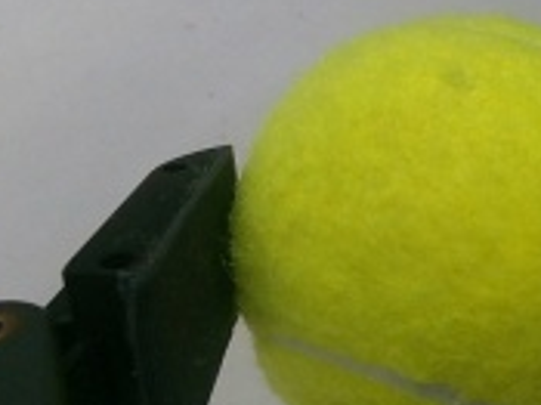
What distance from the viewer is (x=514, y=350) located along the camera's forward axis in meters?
0.080

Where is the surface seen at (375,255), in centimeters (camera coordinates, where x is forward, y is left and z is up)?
(8.5, -1.4, -0.7)

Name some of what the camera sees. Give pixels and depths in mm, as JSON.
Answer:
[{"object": "tennis ball", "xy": [462, 245], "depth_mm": 81}]

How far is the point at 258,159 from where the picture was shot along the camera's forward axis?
4.03 inches

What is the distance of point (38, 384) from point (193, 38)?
167 mm

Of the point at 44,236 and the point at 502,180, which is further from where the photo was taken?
the point at 44,236

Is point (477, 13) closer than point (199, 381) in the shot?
No

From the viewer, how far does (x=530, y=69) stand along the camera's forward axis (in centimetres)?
8.6

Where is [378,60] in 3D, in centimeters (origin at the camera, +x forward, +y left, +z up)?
(9.3, -1.5, 2.0)

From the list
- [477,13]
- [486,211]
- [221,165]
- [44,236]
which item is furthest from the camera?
[477,13]

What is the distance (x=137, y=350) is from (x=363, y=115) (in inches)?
1.60

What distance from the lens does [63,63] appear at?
8.58 inches

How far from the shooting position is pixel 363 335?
0.286 ft

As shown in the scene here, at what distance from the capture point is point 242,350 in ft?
0.533

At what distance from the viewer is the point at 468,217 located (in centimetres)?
8.1

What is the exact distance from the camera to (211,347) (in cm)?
10.0

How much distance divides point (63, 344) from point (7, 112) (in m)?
0.139

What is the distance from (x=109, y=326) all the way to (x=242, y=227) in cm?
2.8
